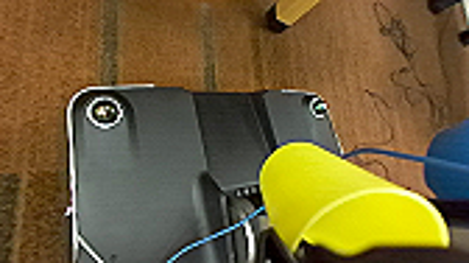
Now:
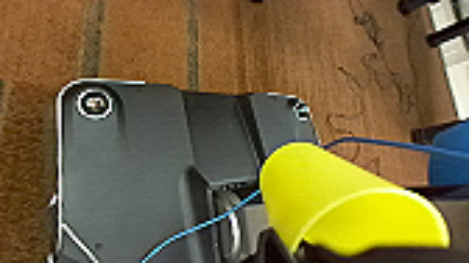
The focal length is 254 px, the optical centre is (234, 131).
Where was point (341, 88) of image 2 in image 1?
[369, 112]
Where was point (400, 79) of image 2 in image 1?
[431, 90]
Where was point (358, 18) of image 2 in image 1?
[385, 28]
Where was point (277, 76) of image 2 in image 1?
hidden
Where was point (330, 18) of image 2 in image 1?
[355, 34]
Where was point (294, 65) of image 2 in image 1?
hidden
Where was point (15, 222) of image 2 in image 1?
out of view
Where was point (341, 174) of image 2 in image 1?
on the gripper
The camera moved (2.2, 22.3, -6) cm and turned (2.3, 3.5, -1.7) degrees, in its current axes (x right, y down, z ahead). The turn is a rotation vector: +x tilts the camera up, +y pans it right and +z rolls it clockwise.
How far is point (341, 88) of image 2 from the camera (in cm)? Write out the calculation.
Same point in image 1: (369, 112)
Lens distortion: small
Corrected for the turn = (369, 112) rotated by (-2.3, -3.5, 1.7) degrees = (350, 126)
Parallax in y = 126 - 88 = 38 px
Pixels from centre = 126 - 131 = -5 px
Depth = (focal length * move down - pixels from centre * move ahead) / parallax = (254 * 22.3 - (-5) * (-6)) / 38 = (5664.2 - 30) / 38 = 5634.2 / 38 = 148.3 cm
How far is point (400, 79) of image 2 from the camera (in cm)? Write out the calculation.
Same point in image 1: (431, 90)
Lens distortion: small
Corrected for the turn = (431, 90) rotated by (-2.3, -3.5, 1.7) degrees = (407, 107)
Parallax in y = 107 - 79 = 28 px
Pixels from centre = 107 - 131 = -24 px
Depth = (focal length * move down - pixels from centre * move ahead) / parallax = (254 * 22.3 - (-24) * (-6)) / 28 = (5664.2 - 144) / 28 = 5520.2 / 28 = 197.2 cm
